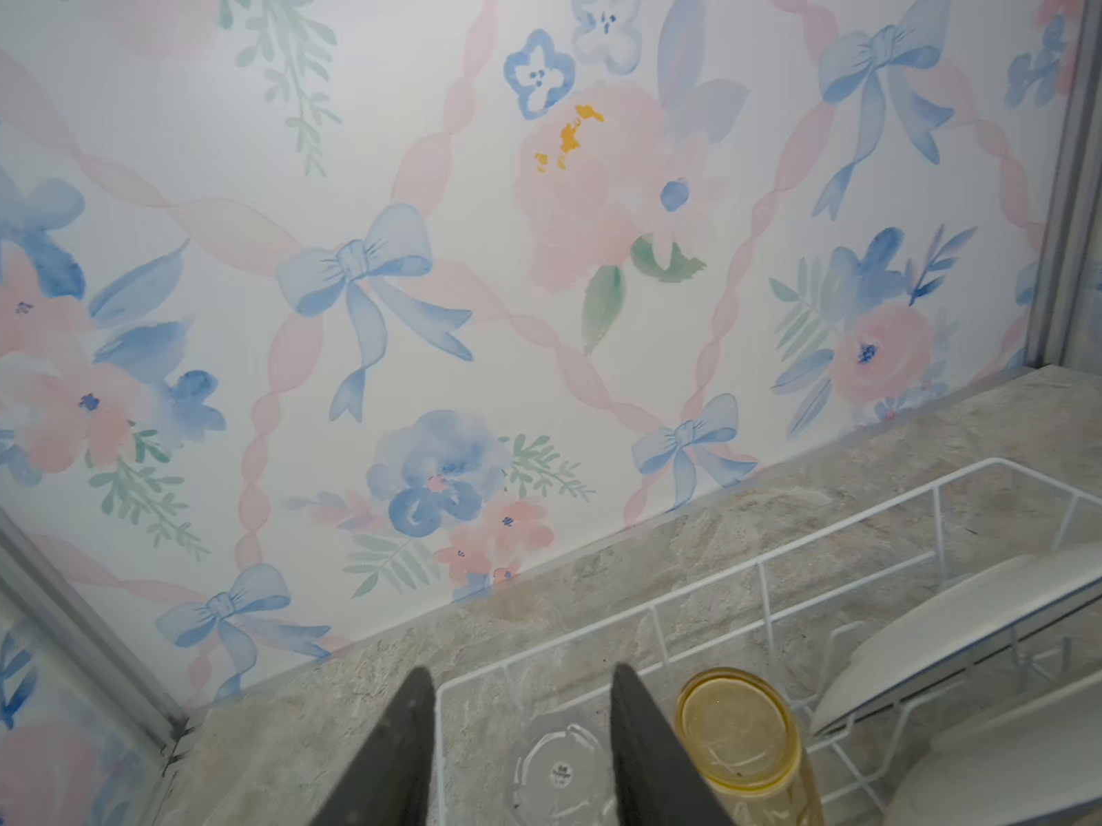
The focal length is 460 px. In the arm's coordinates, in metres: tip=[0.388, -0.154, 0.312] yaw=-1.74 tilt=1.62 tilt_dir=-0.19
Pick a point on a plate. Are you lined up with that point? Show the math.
Plate: at (1034, 589)
Spot straight below the gripper: below the picture
Error right in the picture ≈ 0.193 m
Error up in the picture ≈ 0.082 m
Picture right, in the arm's axes = (cos(yaw), sin(yaw)) = (cos(-1.74), sin(-1.74)) = (-0.168, -0.986)
Picture up, in the arm's axes = (-sin(yaw), cos(yaw)) = (0.986, -0.168)
Move = error right · picture right + error up · picture up = 0.193 · (-0.168, -0.986) + 0.082 · (0.986, -0.168) = (0.048, -0.204) m
Target = tip + move = (0.388, -0.154) + (0.048, -0.204) = (0.436, -0.358) m
Length of the move = √(0.048² + (-0.204)²) = 0.210 m
Lined up (within 0.02 m)? 0.210 ≥ 0.02, so no
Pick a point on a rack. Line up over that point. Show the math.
Rack: at (662, 634)
Spot straight below the gripper: below the picture
Error right in the picture ≈ 0.055 m
Error up in the picture ≈ 0.254 m
Picture right, in the arm's axes = (cos(yaw), sin(yaw)) = (cos(-1.74), sin(-1.74)) = (-0.168, -0.986)
Picture up, in the arm's axes = (-sin(yaw), cos(yaw)) = (0.986, -0.168)
Move = error right · picture right + error up · picture up = 0.055 · (-0.168, -0.986) + 0.254 · (0.986, -0.168) = (0.241, -0.097) m
Target = tip + move = (0.388, -0.154) + (0.241, -0.097) = (0.629, -0.251) m
Length of the move = √(0.241² + (-0.097)²) = 0.260 m
Lined up before the move (within 0.02 m)? 0.260 ≥ 0.02, so no
